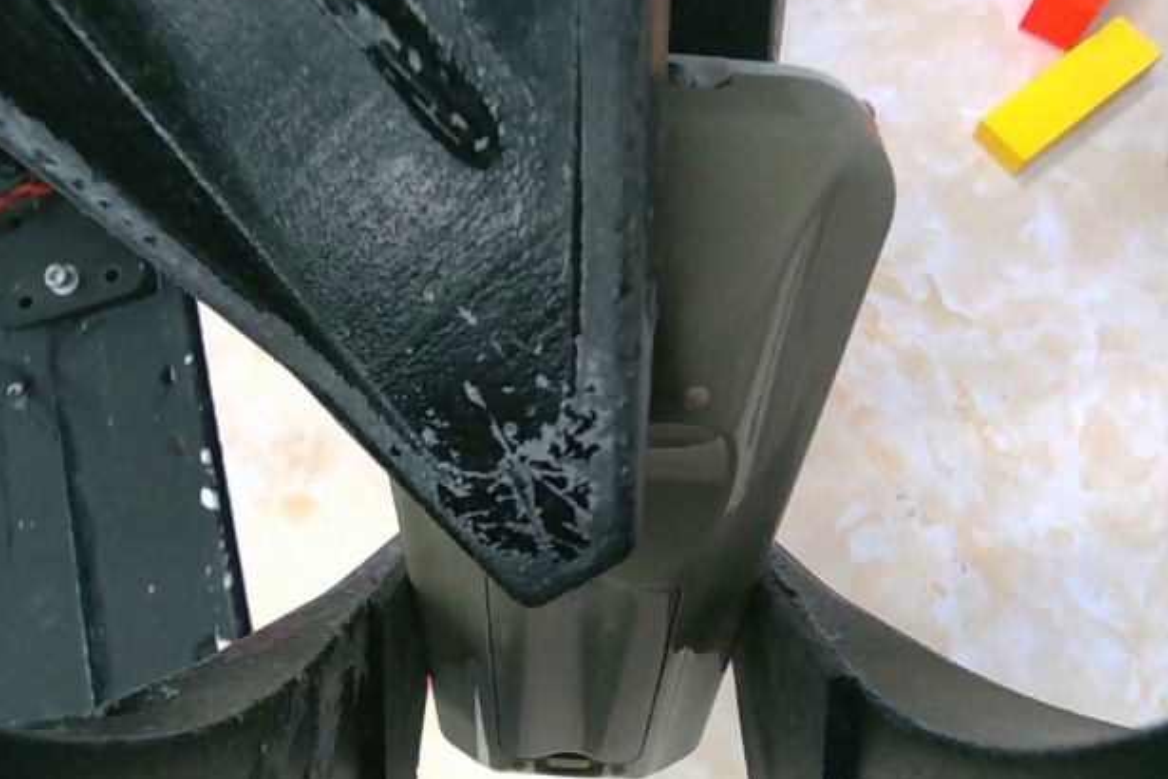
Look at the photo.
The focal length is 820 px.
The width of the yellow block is 2.6 cm.
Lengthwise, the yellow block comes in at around 7.8 cm.
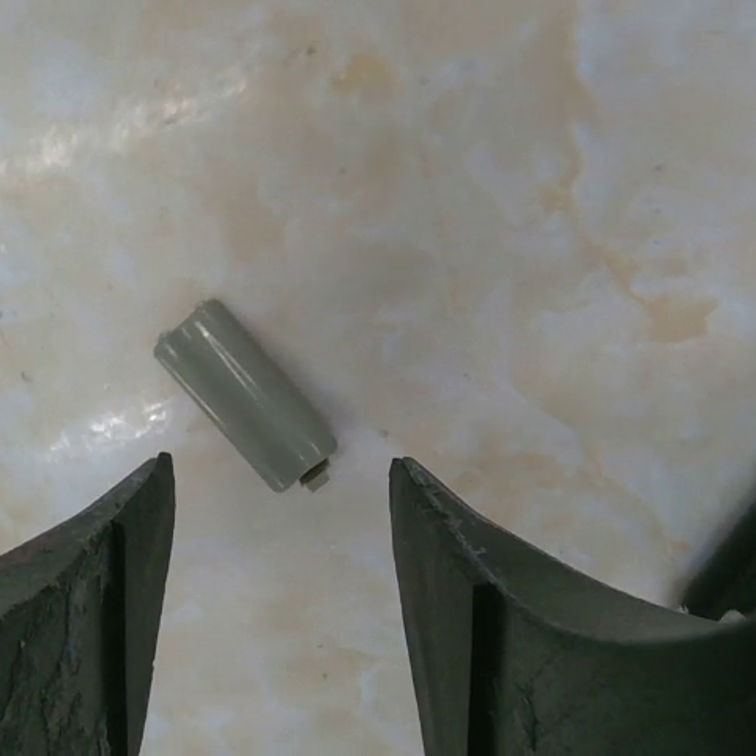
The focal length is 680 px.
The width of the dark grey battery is 2.4 cm.
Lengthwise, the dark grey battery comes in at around 6.4 cm.
